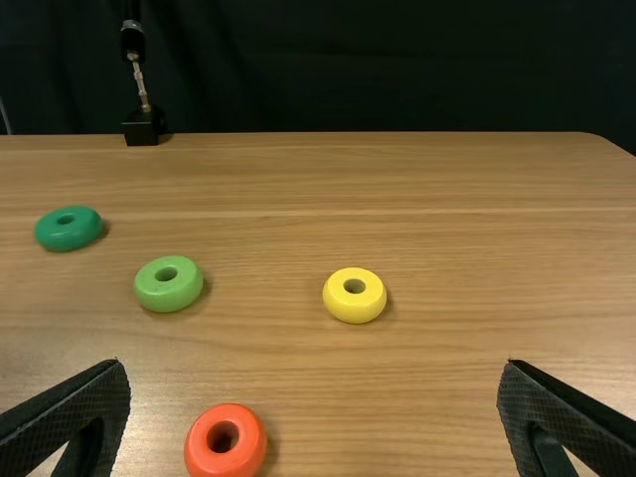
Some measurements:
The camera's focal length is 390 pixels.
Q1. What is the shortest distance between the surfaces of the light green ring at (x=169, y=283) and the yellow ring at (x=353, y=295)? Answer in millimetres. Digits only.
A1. 95

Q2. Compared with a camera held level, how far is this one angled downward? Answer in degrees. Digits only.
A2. 37

